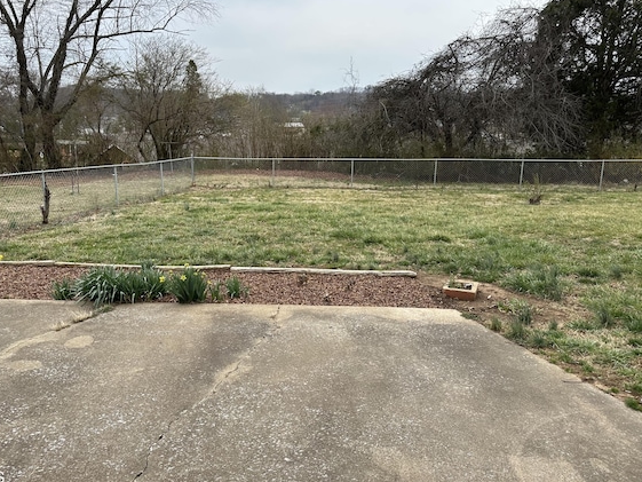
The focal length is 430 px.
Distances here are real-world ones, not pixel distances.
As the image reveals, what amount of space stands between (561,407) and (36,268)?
5.77 m

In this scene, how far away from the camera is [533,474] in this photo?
2.05 metres

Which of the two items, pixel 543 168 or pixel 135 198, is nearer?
pixel 135 198

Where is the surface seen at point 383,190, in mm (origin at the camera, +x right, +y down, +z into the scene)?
(2211, -1787, 15369)

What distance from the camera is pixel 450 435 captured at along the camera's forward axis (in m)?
2.31

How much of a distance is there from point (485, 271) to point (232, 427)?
3948 mm

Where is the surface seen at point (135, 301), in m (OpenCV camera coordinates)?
(-1.80, 0.59, 4.16)

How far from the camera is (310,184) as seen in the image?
16.7m

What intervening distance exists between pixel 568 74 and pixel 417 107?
20.0 feet

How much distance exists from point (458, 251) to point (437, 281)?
1422 mm

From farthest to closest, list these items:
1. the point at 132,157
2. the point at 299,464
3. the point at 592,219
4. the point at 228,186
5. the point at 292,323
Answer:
the point at 132,157
the point at 228,186
the point at 592,219
the point at 292,323
the point at 299,464

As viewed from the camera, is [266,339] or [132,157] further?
[132,157]

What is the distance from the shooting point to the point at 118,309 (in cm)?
397

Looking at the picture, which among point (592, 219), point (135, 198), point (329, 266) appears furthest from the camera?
point (135, 198)

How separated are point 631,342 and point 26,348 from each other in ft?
15.0

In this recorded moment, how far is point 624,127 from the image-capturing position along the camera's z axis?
17.7 meters

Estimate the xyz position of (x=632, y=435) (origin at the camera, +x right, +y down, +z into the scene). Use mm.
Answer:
(1621, 1012, 2367)

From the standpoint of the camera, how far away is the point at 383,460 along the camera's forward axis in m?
2.11

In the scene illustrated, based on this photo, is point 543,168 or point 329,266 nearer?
point 329,266

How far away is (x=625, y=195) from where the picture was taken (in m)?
13.6

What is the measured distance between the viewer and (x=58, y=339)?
331 centimetres

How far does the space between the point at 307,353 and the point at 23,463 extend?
1765 millimetres

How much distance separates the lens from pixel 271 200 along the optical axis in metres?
12.1
